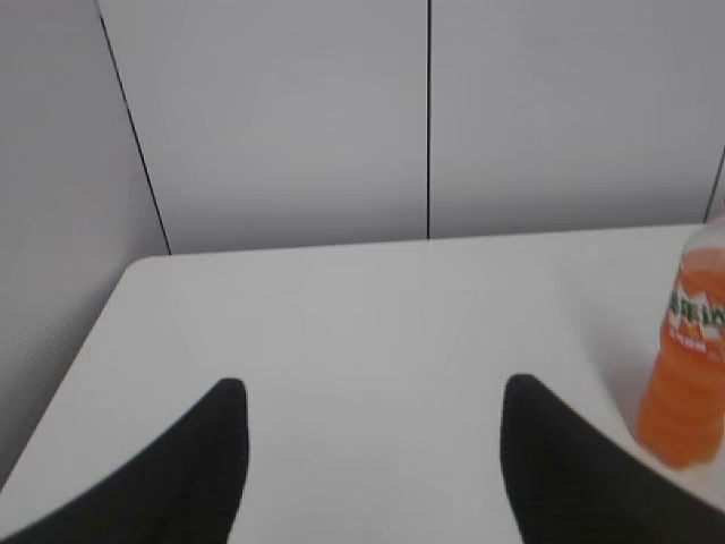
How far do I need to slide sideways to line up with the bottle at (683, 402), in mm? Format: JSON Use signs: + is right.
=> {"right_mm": 234}
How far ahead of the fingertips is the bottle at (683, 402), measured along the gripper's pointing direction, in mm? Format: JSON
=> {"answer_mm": 252}
